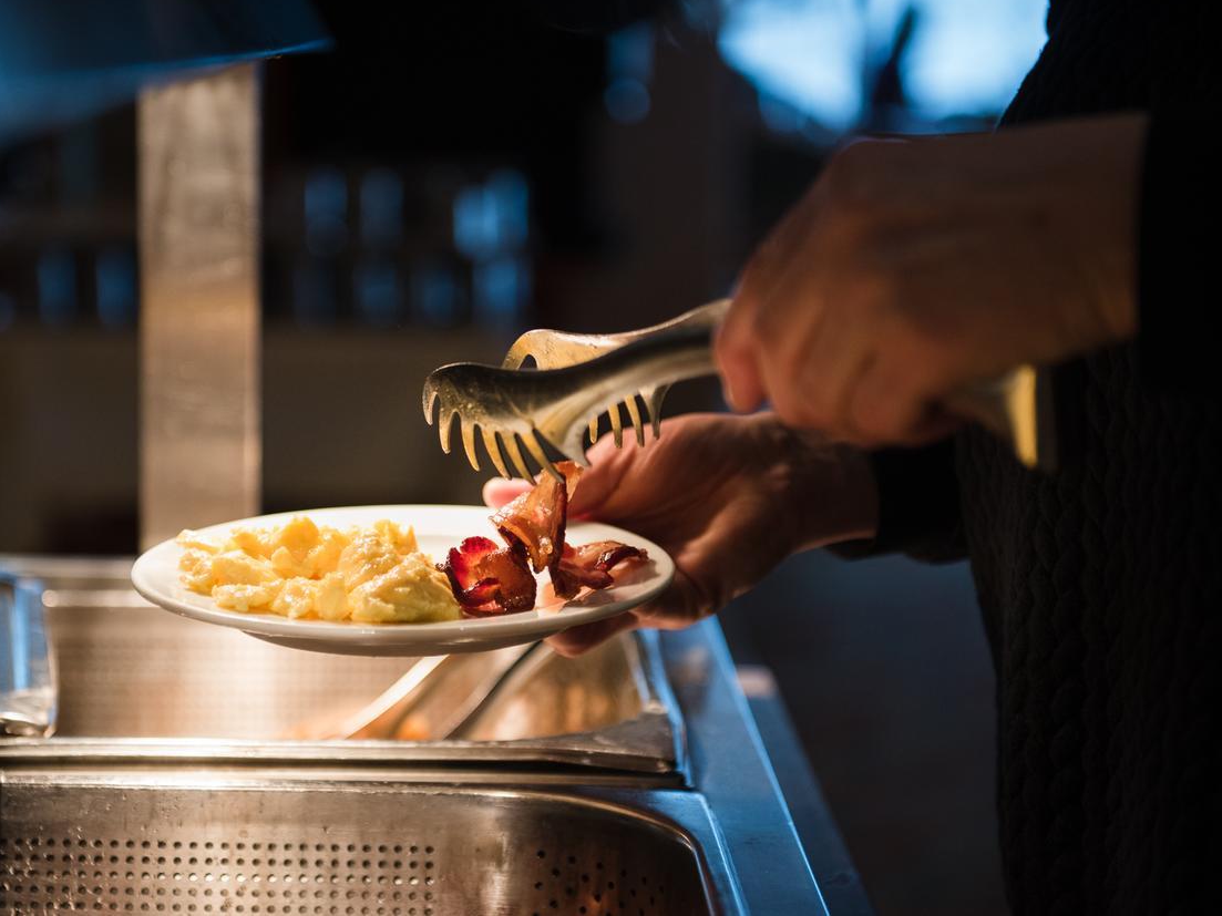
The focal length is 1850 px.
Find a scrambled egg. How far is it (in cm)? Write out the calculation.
Location: (320, 573)
Opposite edges: (178, 562), (448, 585)
Size in pixels = sqrt((448 - 178)**2 + (585 - 562)**2) = 271 px
Actual size ~ 12.1 cm
Depth = focal length * actual size / size in pixels = 1850 * 12.1 / 271 = 82.6 cm
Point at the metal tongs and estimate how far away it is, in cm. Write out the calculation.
Location: (640, 384)
Opposite edges: (424, 389), (1045, 398)
Size in pixels = sqrt((1045 - 424)**2 + (398 - 389)**2) = 621 px
Actual size ~ 24.9 cm
Depth = focal length * actual size / size in pixels = 1850 * 24.9 / 621 = 74.2 cm
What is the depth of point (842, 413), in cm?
65.3
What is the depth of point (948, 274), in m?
0.620
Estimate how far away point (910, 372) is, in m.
0.634
